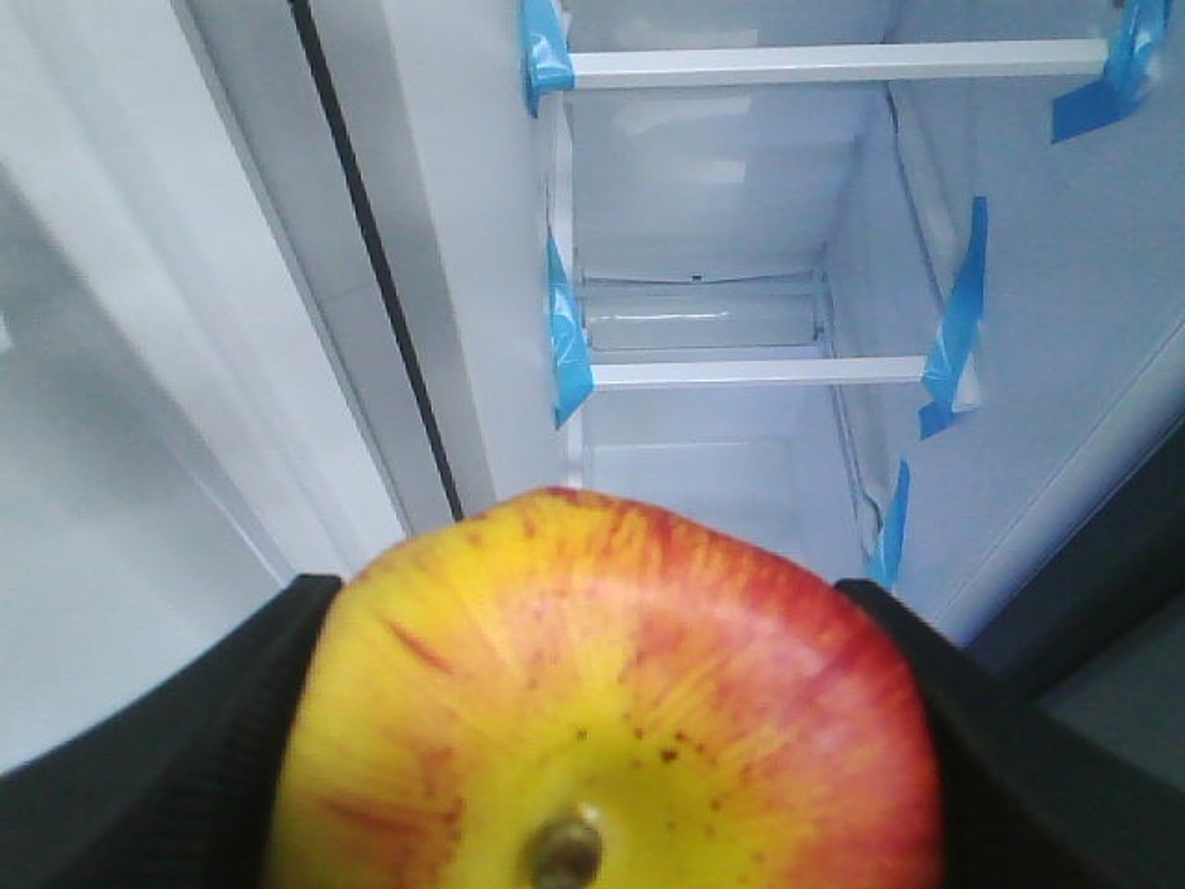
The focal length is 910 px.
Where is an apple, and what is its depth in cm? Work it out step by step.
Location: (574, 689)
Opposite edges: (304, 688), (915, 688)
Size in the image = 915 - 304 = 611 px
Actual size ≈ 5.9 cm
Distance = focal length × actual size / size in the image = 910 × 5.9 / 611 = 8.8 cm
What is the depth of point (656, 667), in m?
0.084
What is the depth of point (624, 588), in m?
0.087
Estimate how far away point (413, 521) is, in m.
0.376
